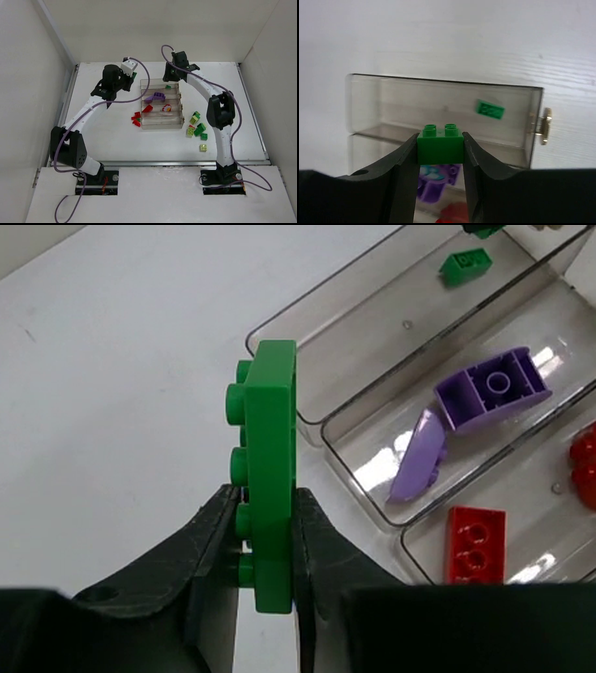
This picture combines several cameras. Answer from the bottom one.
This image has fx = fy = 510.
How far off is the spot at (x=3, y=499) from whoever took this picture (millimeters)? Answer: ~387 millimeters
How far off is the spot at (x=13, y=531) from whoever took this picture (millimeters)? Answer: ~380 millimeters
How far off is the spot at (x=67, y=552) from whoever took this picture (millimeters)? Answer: ~372 millimeters
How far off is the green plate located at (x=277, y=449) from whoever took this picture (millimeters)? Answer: ~112 millimeters
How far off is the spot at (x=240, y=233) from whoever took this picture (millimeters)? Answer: ~422 millimeters
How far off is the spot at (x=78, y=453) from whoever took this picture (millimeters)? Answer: ~390 millimeters
